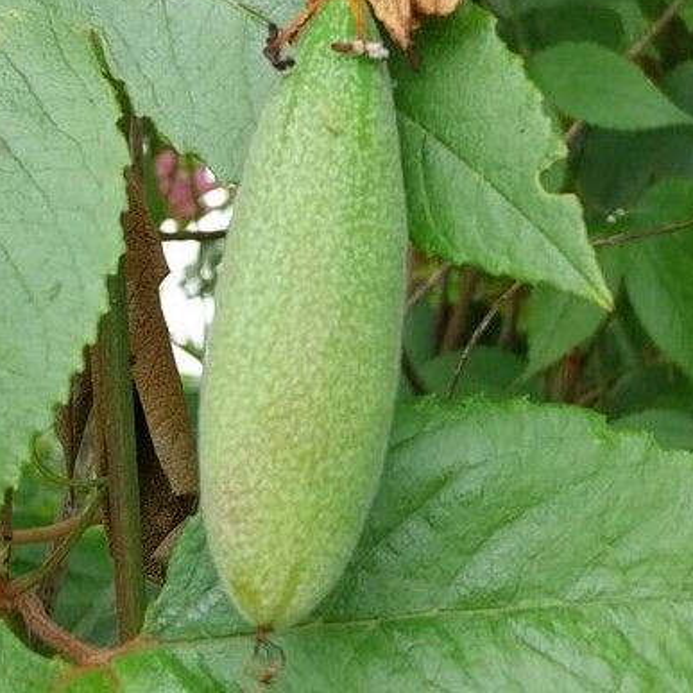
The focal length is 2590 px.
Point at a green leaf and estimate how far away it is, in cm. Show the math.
Pixel: (486, 162)
Endpoints: (428, 25), (539, 280)
Size in pixels = sqrt((539 - 428)^2 + (280 - 25)^2) = 278 px
Physical size ≈ 4.7 cm
Distance = focal length * physical size / size in pixels = 2590 * 4.7 / 278 = 43.8 cm
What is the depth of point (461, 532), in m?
0.46
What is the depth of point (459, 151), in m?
0.44
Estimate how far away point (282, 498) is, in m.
0.38
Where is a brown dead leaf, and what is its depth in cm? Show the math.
Pixel: (156, 346)
Endpoints: (131, 174), (181, 493)
Size in pixels = sqrt((181 - 131)^2 + (493 - 174)^2) = 323 px
Physical size ≈ 6.5 cm
Distance = focal length * physical size / size in pixels = 2590 * 6.5 / 323 = 52.1 cm
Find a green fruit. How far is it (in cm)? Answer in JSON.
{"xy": [307, 330], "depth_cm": 39.0}
